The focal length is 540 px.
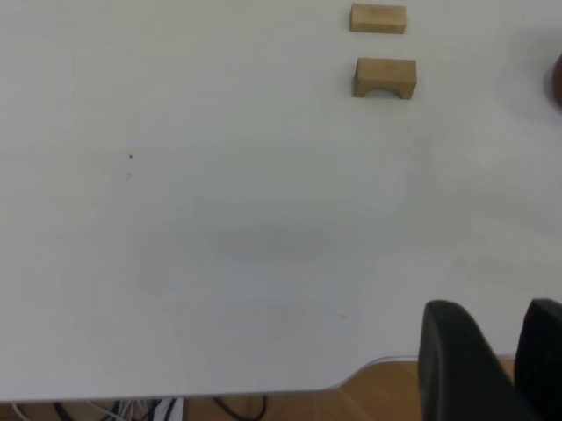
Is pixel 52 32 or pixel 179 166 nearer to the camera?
pixel 179 166

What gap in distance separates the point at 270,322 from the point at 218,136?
0.666 ft

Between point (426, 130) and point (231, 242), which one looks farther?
point (426, 130)

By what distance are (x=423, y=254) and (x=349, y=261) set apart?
69 millimetres

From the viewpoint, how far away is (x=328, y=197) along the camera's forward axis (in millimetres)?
526

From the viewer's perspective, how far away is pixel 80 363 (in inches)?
17.95

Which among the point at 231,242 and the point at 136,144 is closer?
the point at 231,242

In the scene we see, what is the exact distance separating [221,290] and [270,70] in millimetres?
256

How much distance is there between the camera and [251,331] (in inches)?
18.44

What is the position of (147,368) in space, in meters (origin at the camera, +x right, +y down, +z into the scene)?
(-0.117, 0.128, 0.454)

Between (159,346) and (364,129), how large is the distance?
0.295 m

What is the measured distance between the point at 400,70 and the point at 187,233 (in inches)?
10.73

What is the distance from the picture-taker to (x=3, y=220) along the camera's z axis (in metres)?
0.512

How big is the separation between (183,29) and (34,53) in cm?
16.5

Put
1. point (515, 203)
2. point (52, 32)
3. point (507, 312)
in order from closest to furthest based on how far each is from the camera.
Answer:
point (507, 312), point (515, 203), point (52, 32)

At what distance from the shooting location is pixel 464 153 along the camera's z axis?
0.549 m

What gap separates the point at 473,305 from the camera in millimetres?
481

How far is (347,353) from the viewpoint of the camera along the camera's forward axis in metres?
0.461

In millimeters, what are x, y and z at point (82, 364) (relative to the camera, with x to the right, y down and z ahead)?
(-171, 124, 456)

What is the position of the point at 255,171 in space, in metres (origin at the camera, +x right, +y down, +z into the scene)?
(-0.031, -0.046, 0.538)

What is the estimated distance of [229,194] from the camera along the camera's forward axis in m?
0.526

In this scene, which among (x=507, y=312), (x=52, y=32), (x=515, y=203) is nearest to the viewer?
(x=507, y=312)

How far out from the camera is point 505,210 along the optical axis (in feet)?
1.710
